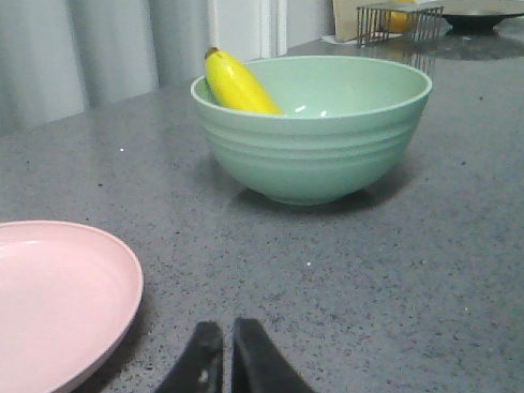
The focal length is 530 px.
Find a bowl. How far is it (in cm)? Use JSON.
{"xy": [328, 168], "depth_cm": 38.5}
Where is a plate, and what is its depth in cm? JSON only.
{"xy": [2, 314], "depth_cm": 34.0}
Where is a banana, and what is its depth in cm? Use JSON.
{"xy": [236, 88], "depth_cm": 45.8}
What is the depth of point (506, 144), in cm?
56.2
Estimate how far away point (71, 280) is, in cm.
36.6
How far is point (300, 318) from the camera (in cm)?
32.6
